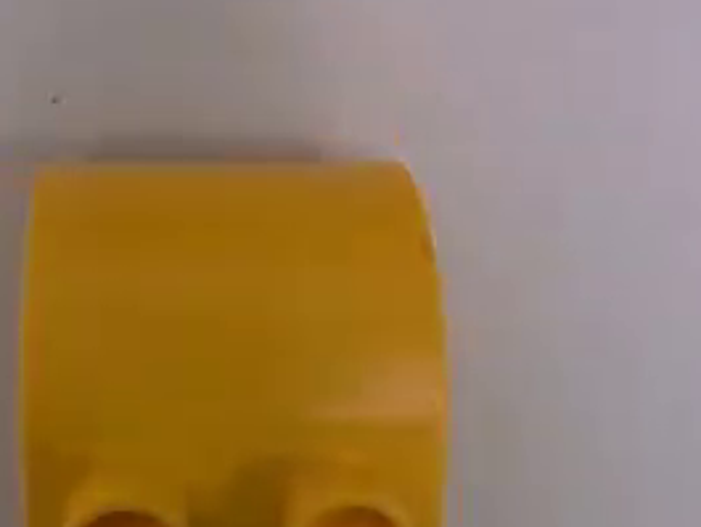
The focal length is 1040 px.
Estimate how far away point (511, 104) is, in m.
0.10
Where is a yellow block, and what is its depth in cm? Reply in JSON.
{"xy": [239, 364], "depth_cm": 7.4}
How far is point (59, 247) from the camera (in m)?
0.08
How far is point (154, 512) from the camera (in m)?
0.07
